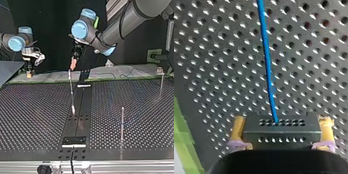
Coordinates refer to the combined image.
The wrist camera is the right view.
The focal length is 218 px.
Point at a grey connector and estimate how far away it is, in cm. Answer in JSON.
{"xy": [281, 137], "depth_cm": 11.2}
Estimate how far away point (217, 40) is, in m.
0.267
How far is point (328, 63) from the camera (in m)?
0.263
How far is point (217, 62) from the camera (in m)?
0.284
